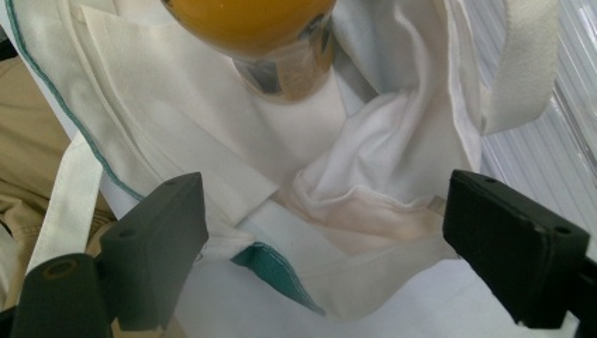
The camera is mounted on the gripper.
Input: Compute the depth difference, the spot at pixel column 255, row 316 minus the spot at pixel column 499, row 111. Answer in inches.
Output: 3.6
Input: The spot at pixel column 190, row 295 — depth? Answer in inches.
Output: 8.8
Input: For this image, determine the depth of the spot at pixel column 431, row 126. Answer in inches.
Output: 5.7
